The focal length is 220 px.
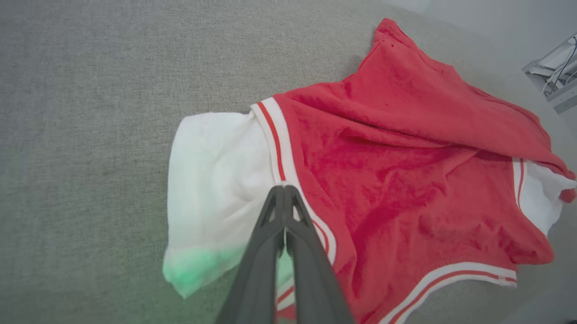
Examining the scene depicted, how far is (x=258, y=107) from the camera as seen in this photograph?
148mm

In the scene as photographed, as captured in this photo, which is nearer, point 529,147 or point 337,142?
point 337,142

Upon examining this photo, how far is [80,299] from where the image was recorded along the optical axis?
10.0cm

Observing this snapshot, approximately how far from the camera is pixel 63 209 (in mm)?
110

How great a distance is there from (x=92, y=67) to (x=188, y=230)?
5.27 inches

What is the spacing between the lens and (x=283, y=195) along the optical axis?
0.286ft

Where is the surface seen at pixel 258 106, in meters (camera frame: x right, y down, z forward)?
(-0.019, -0.032, 0.148)

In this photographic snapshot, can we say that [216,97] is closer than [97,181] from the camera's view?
No

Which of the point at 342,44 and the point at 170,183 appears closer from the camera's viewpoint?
the point at 170,183

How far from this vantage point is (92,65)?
0.15m

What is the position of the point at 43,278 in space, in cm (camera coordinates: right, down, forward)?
(-11.6, 5.9, 9.8)

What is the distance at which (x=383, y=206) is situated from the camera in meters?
0.16

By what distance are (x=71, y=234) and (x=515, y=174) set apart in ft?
1.21

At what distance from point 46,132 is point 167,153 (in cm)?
6.8

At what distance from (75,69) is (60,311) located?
14.5 cm

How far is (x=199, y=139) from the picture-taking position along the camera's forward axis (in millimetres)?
133

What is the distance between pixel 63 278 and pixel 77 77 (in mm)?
123

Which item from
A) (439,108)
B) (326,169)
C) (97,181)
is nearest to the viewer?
(97,181)

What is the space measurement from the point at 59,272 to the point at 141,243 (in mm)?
38

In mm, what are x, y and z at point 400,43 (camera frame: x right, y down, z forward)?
(125, -123, 241)

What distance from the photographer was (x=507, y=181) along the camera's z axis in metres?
0.22

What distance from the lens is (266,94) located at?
0.17 m

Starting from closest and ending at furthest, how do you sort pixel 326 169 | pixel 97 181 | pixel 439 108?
pixel 97 181 → pixel 326 169 → pixel 439 108
